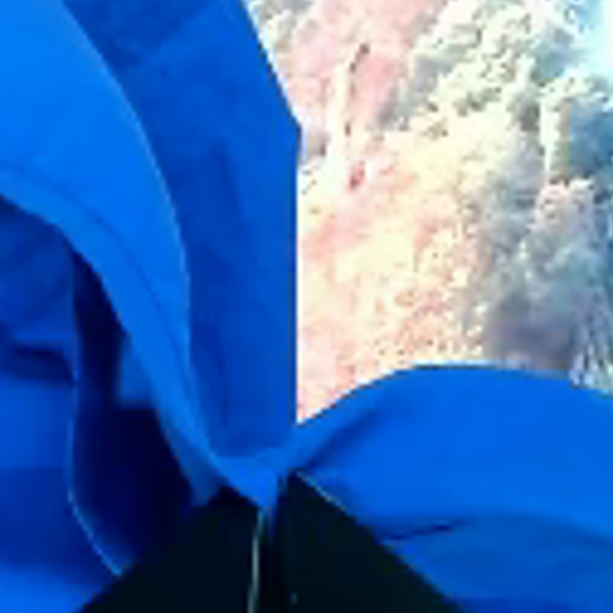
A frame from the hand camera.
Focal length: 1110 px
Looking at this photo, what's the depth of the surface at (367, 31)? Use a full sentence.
The surface at (367, 31) lies at roughly 423 mm from the camera.
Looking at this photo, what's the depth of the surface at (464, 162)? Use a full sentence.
The surface at (464, 162) lies at roughly 408 mm from the camera.
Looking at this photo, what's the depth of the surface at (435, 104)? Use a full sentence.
The surface at (435, 104) lies at roughly 413 mm from the camera.
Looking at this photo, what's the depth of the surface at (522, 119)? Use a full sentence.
The surface at (522, 119) lies at roughly 404 mm from the camera.
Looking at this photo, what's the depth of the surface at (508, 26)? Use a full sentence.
The surface at (508, 26) lies at roughly 410 mm from the camera.
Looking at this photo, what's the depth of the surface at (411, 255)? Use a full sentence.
The surface at (411, 255) lies at roughly 407 mm from the camera.
